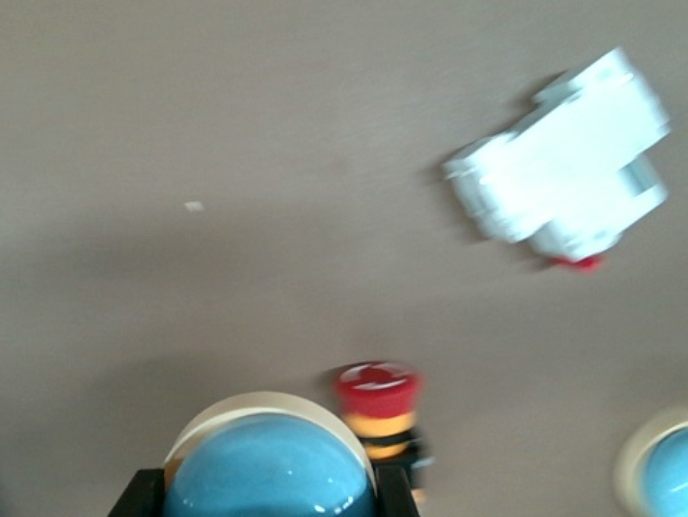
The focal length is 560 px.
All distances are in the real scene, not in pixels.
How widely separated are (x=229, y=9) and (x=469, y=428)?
23.3 cm

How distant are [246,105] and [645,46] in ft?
0.622

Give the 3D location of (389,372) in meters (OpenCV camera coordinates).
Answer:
(0.021, 0.054, 0.264)

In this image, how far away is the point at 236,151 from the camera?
0.259 m

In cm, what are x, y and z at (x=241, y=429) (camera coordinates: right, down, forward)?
(-2.6, 4.2, 13.5)

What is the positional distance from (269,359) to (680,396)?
0.215m

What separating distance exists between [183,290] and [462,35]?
6.92 inches

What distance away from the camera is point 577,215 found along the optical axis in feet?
0.801

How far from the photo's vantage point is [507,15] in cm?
26.6

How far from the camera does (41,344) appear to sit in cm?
25.7

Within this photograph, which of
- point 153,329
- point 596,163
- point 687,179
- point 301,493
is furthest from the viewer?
point 687,179

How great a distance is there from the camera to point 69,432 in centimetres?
26.3

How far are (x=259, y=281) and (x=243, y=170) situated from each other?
0.053 meters

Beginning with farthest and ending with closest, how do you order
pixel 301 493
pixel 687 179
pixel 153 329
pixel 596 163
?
pixel 687 179, pixel 153 329, pixel 596 163, pixel 301 493

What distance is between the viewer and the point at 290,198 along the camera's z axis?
264 mm

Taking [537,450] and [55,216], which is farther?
[537,450]

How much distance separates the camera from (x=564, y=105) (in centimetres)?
23.7

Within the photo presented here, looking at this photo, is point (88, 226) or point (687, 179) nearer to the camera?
point (88, 226)

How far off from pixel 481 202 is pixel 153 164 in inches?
5.88

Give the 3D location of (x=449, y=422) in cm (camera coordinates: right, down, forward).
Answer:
(5.4, 8.4, 28.5)

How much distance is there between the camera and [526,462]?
0.292 m

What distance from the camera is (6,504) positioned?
263 mm

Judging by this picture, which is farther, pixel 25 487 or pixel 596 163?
pixel 25 487
